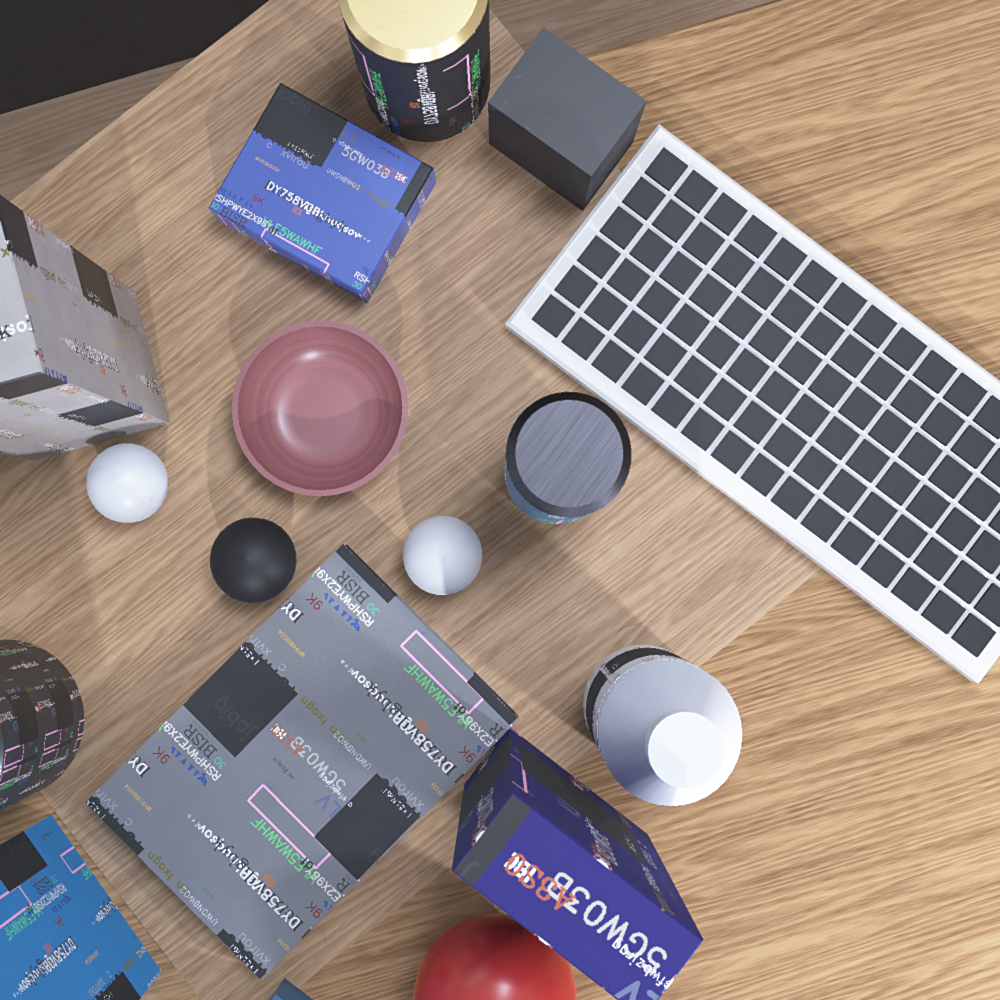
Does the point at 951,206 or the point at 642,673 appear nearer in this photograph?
the point at 642,673

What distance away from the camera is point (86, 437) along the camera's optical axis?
0.666m

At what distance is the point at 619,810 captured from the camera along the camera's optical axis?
0.686m

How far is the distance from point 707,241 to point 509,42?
0.149m

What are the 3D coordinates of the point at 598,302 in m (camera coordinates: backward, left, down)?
(-0.679, -0.050, -0.100)

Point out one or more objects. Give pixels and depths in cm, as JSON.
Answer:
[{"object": "box", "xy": [572, 871], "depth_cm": 49.7}, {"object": "bottle", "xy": [662, 725], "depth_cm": 52.9}]

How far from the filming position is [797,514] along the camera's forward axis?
26.56 inches

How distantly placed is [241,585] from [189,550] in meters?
0.055

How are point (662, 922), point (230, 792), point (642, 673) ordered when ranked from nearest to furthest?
1. point (662, 922)
2. point (642, 673)
3. point (230, 792)

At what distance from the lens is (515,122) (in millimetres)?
635

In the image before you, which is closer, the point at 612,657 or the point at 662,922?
the point at 662,922

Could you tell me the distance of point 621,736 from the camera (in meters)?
0.562

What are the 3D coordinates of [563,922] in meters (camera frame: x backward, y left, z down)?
(-0.496, -0.024, 0.157)

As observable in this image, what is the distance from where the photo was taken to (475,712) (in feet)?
2.196

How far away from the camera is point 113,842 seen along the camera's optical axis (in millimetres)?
685

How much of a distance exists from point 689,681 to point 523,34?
93.0 cm

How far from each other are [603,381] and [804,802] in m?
0.239

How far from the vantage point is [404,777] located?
668mm
